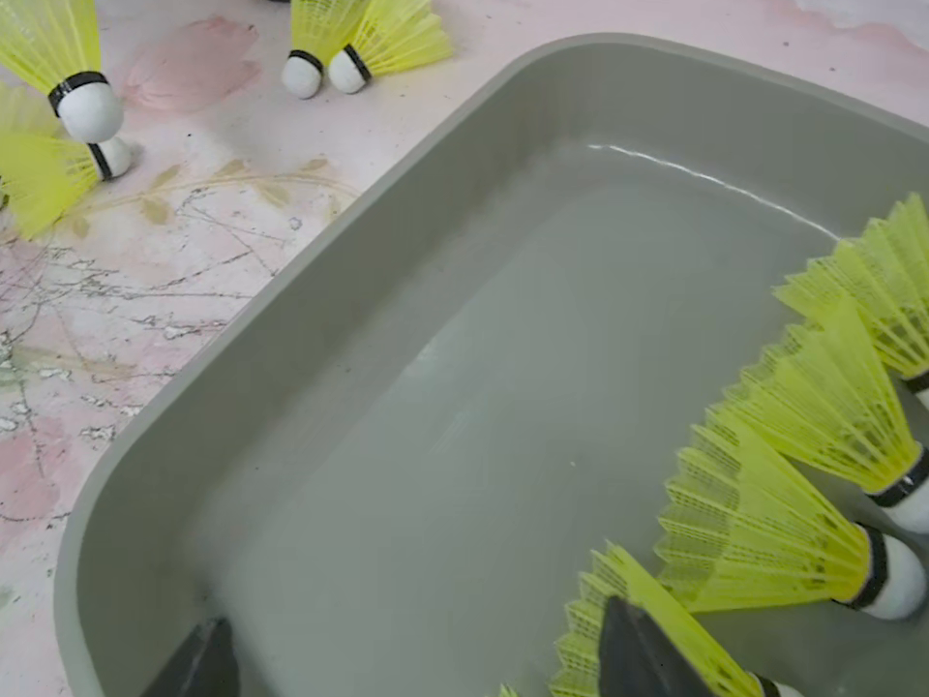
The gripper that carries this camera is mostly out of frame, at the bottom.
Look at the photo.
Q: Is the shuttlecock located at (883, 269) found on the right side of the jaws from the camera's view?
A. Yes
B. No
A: A.
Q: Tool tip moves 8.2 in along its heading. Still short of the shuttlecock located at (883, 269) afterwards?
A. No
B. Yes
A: A.
